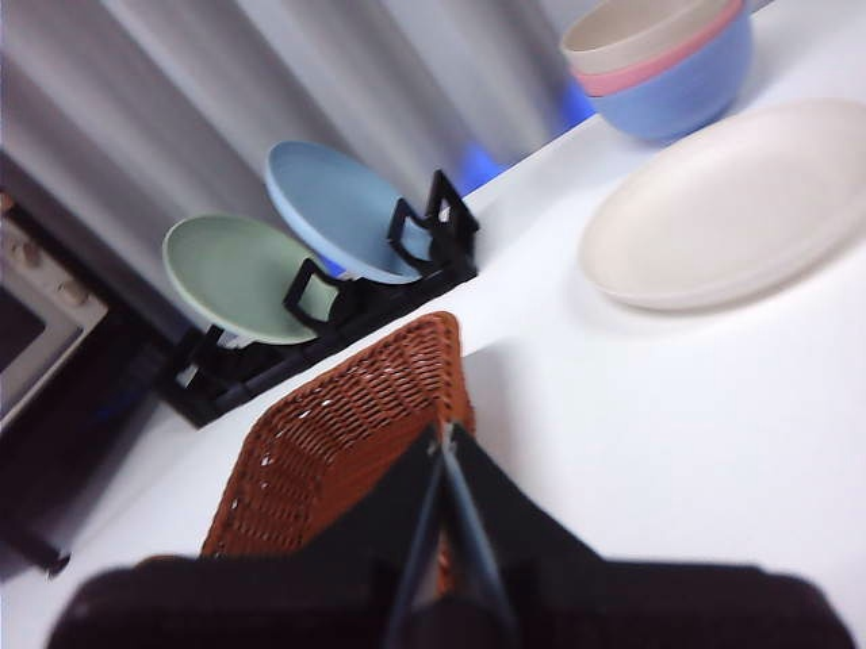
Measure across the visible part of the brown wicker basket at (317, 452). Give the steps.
True span ≈ 20.1 cm
Opposite edges: (211, 526), (459, 360)
Apparent span = √((459 − 211)² + (526 − 360)²) = 298 px
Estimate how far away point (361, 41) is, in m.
0.73
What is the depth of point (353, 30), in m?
0.73
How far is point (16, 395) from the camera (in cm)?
75.7
